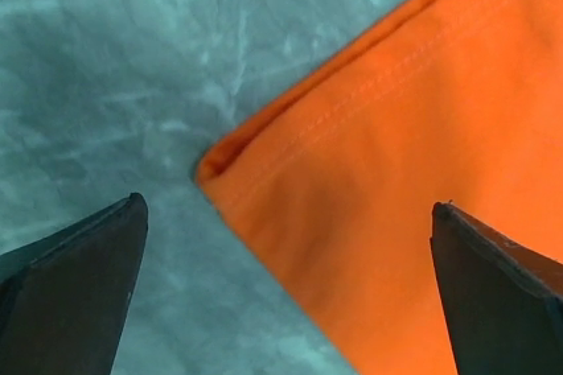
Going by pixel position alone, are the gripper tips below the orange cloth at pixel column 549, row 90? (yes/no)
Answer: Yes
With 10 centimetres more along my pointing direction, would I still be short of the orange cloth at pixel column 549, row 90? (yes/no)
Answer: No
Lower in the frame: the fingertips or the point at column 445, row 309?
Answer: The point at column 445, row 309
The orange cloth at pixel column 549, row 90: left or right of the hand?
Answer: Right
